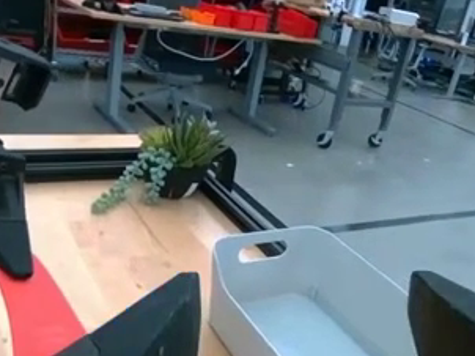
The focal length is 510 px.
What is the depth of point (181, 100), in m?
3.76
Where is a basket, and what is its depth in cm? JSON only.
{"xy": [309, 318], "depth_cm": 51.3}
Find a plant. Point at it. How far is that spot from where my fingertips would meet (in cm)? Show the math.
Where the fingertips would meet: at (302, 292), depth: about 10.9 cm
Plant: at (183, 145), depth: about 66.4 cm
Ahead = object depth - fingertip depth = 66.4 - 10.9 = 55.5 cm
Right of the fingertips: about -10.1 cm
Down from the fingertips: about -9.6 cm
Distance = sqrt(ahead^2 + right^2 + down^2) = sqrt(55.5^2 + (-10.1)^2 + (-9.6)^2) = 57.2 cm
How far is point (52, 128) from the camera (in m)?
3.03
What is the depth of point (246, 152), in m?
3.37
